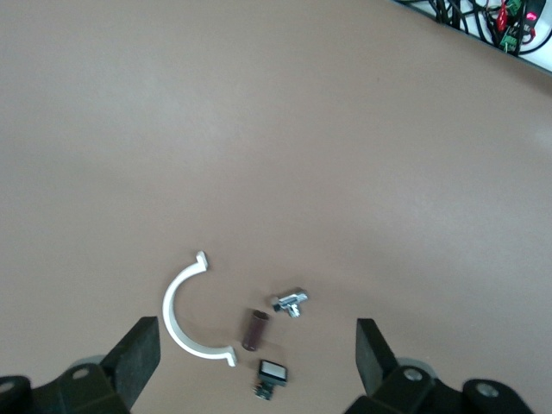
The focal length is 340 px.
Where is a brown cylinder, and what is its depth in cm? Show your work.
Pixel: (260, 318)
Endpoints: (247, 349), (261, 312)
Apparent size = sqrt((261 - 247)^2 + (349 - 312)^2) = 40 px
Physical size: about 6.6 cm
Distance = focal length * physical size / apparent size = 340 * 6.6 / 40 = 56.1 cm
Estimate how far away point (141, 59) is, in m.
0.527
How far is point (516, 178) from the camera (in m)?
0.557
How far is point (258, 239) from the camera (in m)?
0.561
